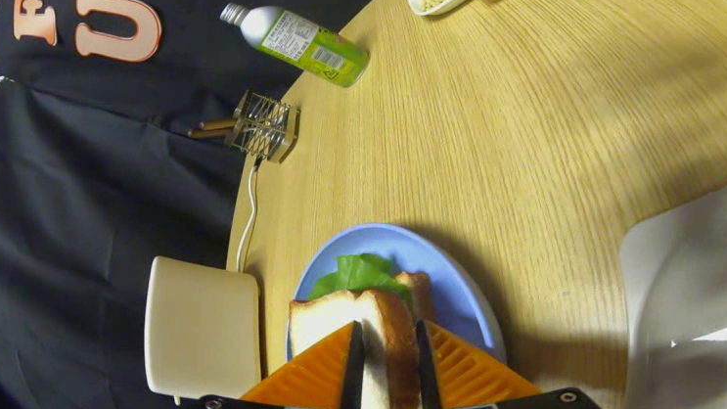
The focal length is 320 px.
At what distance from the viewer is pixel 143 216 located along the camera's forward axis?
34.78 inches

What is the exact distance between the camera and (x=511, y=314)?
0.142 meters

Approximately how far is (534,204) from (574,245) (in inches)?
1.34

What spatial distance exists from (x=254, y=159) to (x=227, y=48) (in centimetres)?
35.8

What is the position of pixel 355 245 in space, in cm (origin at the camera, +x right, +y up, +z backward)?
(-0.6, -3.3, -22.8)

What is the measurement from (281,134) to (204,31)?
0.461 m

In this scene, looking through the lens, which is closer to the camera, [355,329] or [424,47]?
[355,329]

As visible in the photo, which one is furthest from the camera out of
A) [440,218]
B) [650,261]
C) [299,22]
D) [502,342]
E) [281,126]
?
[281,126]

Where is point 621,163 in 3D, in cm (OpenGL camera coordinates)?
(11.9, 2.1, -11.3)

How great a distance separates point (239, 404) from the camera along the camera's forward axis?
6.9 centimetres

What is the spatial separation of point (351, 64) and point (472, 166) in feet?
0.811

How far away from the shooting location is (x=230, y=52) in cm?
69.8

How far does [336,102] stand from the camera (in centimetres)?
41.0

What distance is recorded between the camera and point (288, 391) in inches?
3.37

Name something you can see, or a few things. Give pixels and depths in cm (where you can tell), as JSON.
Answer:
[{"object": "blue plate", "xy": [457, 292]}, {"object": "bread slice", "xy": [379, 350], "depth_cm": 12.3}, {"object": "greens", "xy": [361, 272]}]

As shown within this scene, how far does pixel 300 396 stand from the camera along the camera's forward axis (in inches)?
3.27

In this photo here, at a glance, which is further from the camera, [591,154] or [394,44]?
[394,44]

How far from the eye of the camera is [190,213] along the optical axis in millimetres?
1008
